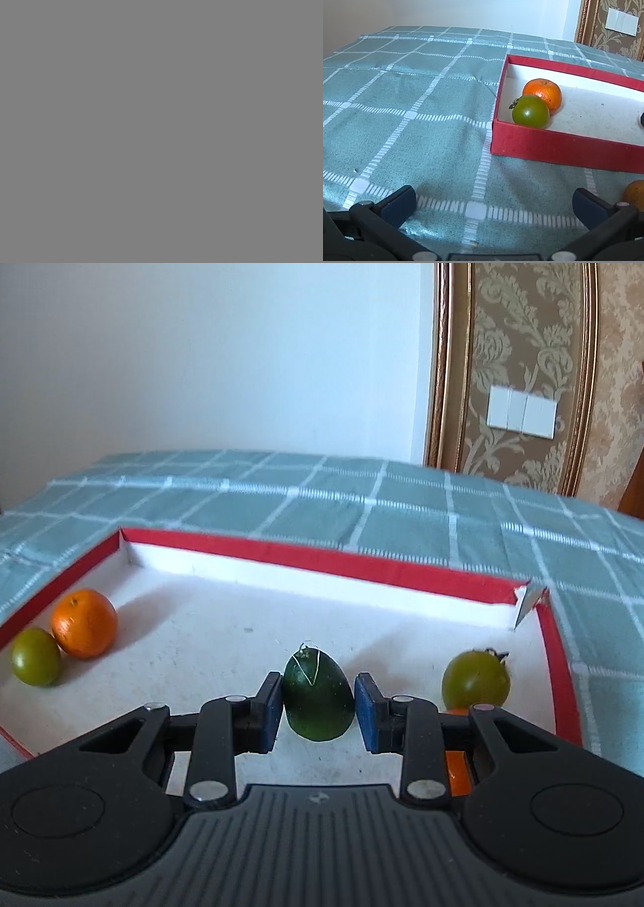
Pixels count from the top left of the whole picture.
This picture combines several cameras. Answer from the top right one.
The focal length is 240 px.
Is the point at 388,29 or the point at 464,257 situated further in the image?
the point at 388,29

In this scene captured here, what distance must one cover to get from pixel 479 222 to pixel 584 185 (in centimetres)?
9.2

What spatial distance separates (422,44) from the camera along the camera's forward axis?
18.63 inches

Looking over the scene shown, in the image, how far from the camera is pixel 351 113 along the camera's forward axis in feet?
0.773

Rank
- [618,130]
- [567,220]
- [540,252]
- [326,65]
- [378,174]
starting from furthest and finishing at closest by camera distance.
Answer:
[326,65] > [618,130] > [378,174] > [567,220] > [540,252]

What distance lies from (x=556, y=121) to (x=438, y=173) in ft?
0.462

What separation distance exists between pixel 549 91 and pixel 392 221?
0.193m

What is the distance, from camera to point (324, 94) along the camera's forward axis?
268 mm

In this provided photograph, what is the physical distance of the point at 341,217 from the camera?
0.085 meters

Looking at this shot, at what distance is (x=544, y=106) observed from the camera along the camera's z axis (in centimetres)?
21.7

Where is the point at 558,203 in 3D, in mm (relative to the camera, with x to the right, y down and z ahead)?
(54, 53, 160)

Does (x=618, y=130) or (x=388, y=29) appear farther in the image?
(x=388, y=29)

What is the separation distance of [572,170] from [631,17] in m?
0.932

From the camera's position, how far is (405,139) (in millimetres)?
207

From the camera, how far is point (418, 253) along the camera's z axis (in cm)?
6.3

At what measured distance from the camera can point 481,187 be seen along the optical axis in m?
0.169

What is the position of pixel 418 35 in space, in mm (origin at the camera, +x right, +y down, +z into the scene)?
(-153, -221, 512)
